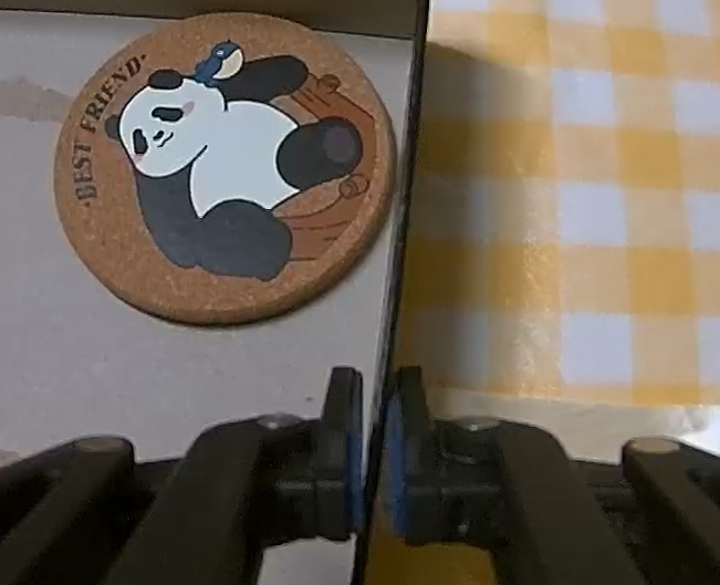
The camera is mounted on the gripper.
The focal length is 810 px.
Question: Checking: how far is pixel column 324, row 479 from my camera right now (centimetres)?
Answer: ~9.3 cm

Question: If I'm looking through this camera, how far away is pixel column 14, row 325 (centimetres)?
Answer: ~22.2 cm

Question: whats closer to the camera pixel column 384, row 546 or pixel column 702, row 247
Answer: pixel column 384, row 546

